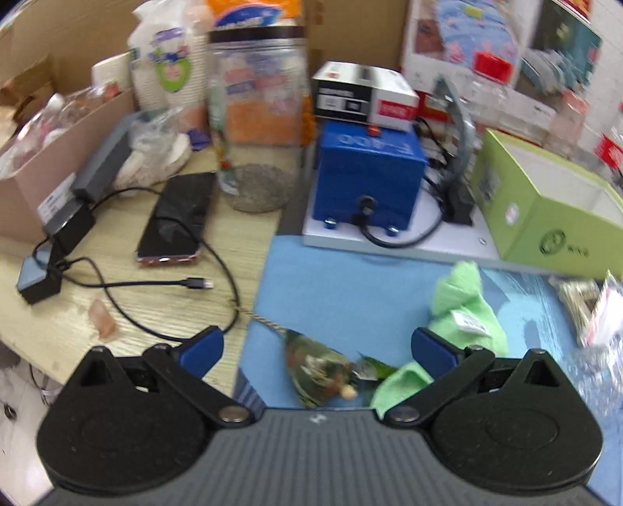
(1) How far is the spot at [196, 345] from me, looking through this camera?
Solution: About 105 millimeters.
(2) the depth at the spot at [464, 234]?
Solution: That's 289 millimeters.
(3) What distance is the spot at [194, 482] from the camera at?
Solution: It's about 36 millimeters away.
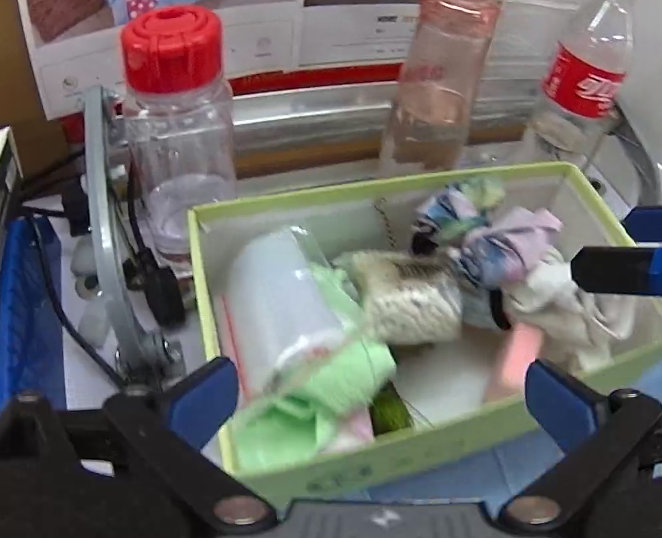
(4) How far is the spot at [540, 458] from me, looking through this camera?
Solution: About 303 millimeters.
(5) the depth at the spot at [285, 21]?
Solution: That's 346 millimeters.
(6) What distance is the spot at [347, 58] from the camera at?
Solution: It's about 396 millimeters away.
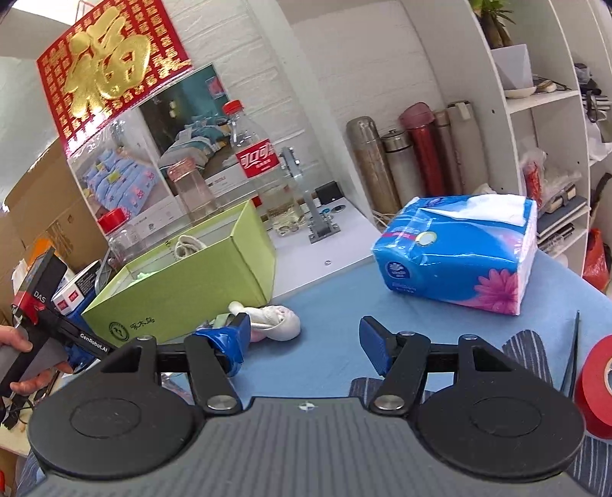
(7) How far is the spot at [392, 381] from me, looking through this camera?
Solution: About 64 millimeters.
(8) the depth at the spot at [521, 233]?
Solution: That's 166 millimeters.
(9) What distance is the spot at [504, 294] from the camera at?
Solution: It's about 172 millimeters away.
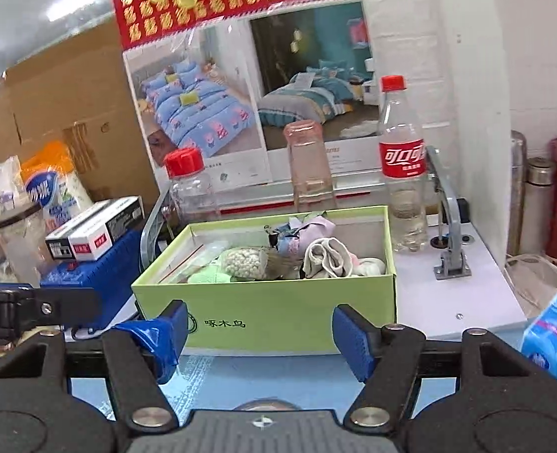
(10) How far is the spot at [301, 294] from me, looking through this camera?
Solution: About 341 millimeters.
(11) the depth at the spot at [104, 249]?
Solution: That's 508 millimeters.
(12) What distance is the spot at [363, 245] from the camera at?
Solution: It's about 473 millimeters away.
